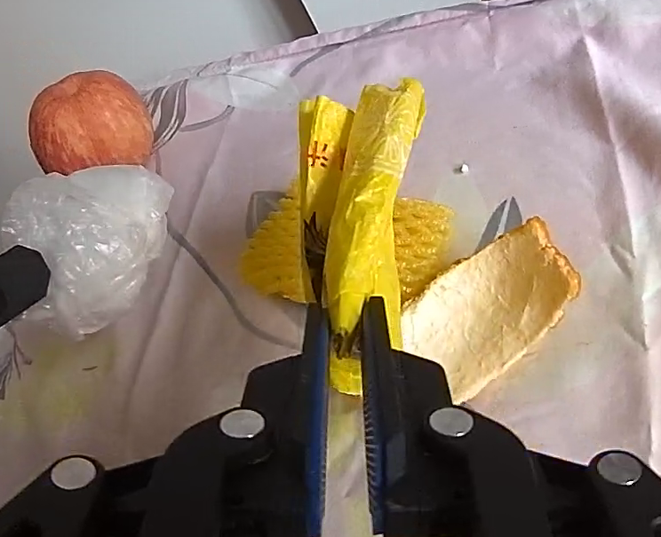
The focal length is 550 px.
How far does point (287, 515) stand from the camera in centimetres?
7.1

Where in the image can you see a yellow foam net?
[420, 240]

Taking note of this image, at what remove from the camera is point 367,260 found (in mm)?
125

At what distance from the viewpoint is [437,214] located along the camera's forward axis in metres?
0.21

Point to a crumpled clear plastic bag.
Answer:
(100, 248)

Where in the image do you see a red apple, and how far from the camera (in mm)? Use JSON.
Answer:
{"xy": [89, 130], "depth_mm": 291}

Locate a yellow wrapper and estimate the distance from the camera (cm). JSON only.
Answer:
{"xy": [371, 195], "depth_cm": 13.3}

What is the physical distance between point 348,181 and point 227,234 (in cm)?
13.5

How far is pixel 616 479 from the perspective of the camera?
6.7 centimetres

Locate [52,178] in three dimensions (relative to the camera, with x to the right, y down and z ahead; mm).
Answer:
(-99, -29, 176)

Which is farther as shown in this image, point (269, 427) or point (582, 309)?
point (582, 309)

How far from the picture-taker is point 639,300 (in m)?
0.16

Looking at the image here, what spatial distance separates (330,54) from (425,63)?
62 millimetres

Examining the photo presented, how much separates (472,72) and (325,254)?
16.2 centimetres

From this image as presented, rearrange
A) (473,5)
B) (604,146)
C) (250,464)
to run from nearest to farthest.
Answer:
1. (250,464)
2. (604,146)
3. (473,5)

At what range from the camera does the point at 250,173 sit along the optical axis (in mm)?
283

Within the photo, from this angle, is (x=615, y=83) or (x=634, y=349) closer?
(x=634, y=349)

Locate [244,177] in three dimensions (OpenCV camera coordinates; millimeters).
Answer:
(-45, -47, 284)

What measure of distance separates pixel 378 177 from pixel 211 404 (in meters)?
0.12

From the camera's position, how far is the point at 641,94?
19.8 centimetres

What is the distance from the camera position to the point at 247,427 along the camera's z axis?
0.270 feet
